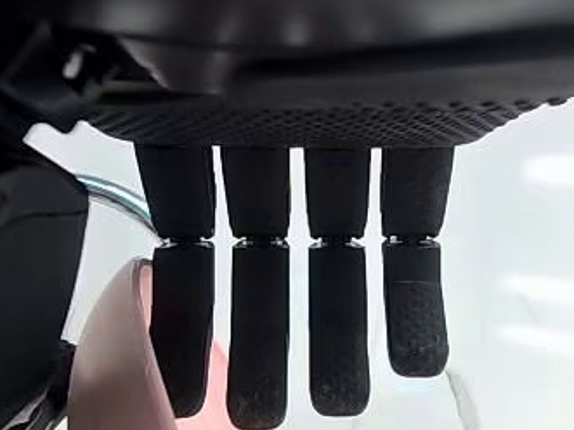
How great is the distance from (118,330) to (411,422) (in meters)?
0.343

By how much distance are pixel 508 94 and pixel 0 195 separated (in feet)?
0.207

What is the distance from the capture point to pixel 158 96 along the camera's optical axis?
0.071 meters

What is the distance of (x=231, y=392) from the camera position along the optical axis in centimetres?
12.1

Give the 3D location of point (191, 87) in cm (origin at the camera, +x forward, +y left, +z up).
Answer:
(6.2, 1.1, 1.5)

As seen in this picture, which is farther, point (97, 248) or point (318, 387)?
point (97, 248)

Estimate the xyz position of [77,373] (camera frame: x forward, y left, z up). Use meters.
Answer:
(0.099, 0.039, -0.030)

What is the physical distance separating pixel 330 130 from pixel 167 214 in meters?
0.054

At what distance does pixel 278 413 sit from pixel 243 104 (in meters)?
0.080

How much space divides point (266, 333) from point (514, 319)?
331mm

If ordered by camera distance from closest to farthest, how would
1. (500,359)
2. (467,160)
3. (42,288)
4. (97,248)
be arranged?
(42,288)
(500,359)
(467,160)
(97,248)

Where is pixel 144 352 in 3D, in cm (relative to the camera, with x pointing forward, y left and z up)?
(9.6, 2.6, -2.5)

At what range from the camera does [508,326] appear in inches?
15.46

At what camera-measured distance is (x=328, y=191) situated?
0.120m

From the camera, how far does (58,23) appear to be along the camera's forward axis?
0.054 meters

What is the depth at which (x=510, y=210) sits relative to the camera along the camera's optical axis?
0.431 meters

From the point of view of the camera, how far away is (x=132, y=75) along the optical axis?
0.211 feet

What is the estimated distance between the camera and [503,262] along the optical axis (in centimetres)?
41.5

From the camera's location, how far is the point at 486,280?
41.4 cm

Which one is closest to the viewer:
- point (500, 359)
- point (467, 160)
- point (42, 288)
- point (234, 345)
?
point (42, 288)

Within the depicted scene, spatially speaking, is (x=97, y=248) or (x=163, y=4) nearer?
(x=163, y=4)

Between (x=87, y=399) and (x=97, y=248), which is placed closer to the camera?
(x=87, y=399)
